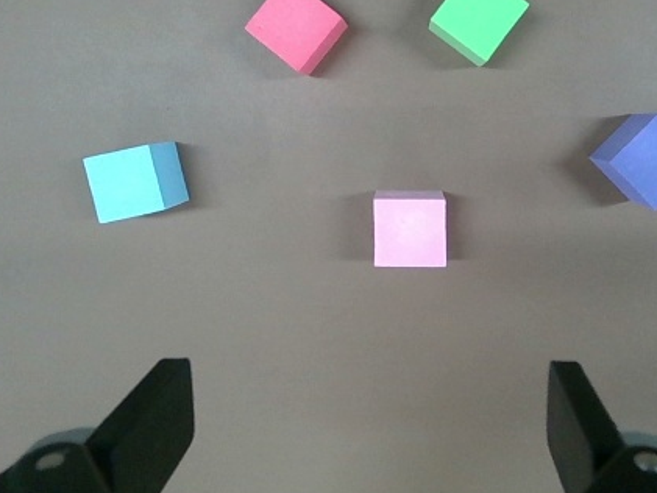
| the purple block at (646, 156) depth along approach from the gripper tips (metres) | 0.360 |
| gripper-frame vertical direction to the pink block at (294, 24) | up |
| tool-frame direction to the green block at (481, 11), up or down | up |
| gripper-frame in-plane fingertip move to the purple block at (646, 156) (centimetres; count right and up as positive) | 21.5, 4.0 |
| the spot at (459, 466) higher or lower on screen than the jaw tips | lower |
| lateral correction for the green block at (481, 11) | right |
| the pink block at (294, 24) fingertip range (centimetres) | 40.1 |
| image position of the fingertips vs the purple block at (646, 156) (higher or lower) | lower |
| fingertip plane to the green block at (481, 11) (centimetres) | 35.7 |
